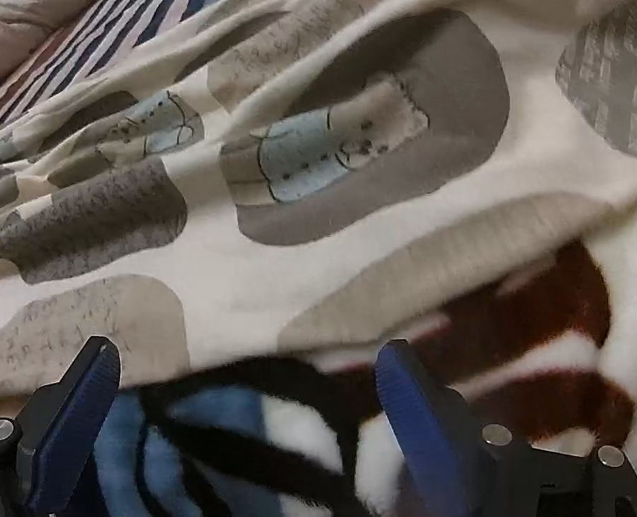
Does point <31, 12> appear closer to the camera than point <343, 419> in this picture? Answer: No
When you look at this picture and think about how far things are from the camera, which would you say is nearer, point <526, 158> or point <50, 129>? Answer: Point <526, 158>
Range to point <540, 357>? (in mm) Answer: Around 104 mm
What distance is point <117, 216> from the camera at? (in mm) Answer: Around 182 mm
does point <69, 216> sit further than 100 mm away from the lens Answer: Yes
